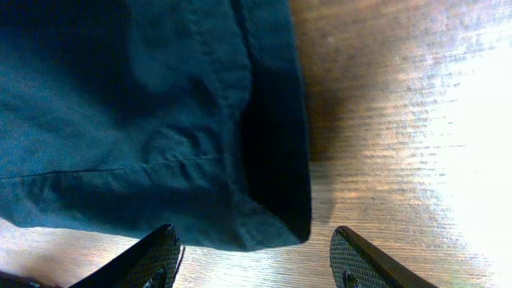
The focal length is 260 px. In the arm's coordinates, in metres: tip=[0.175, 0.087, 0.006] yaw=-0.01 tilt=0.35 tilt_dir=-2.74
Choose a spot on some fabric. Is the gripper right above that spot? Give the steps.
Fabric: pixel (154, 137)
Spot straight below the gripper: (253, 238)
Gap right in the image ≈ -0.044 m
Gap up in the image ≈ 0.029 m
Image right, in the arm's axes = (cos(yaw), sin(yaw)) = (cos(-0.01), sin(-0.01)) = (1.000, -0.010)
Image up, in the arm's axes = (-sin(yaw), cos(yaw)) = (0.010, 1.000)
Move = gap right × image right + gap up × image up = -0.044 × (1.000, -0.010) + 0.029 × (0.010, 1.000) = (-0.044, 0.029) m
Goal = tip + move = (0.175, 0.087) + (-0.044, 0.029) = (0.131, 0.116) m
Distance to move = √((-0.044)² + 0.029²) = 0.053 m
Lined up (within 0.02 m)? 0.053 ≥ 0.02, so no
